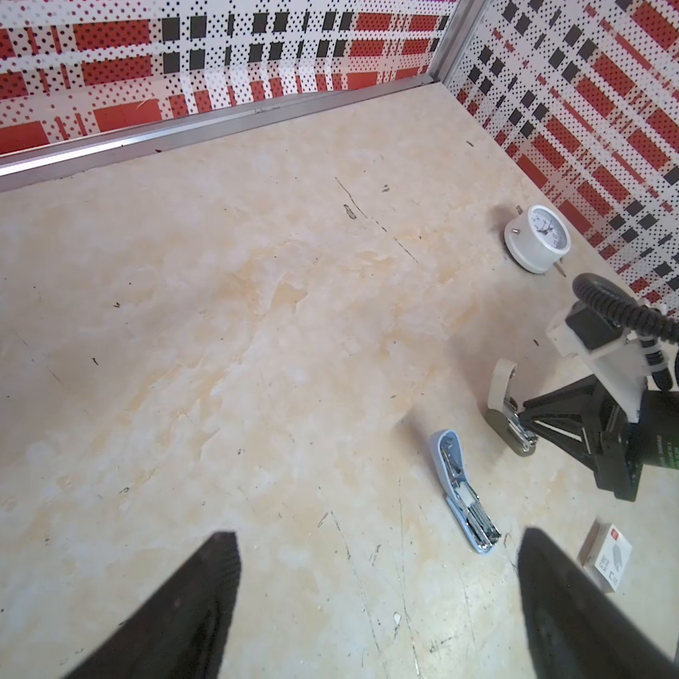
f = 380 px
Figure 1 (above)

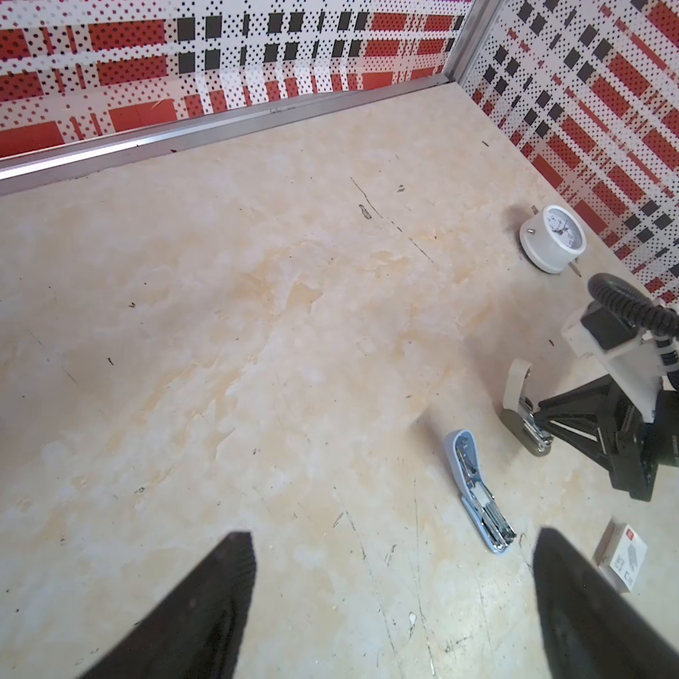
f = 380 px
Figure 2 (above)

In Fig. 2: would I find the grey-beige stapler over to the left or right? right
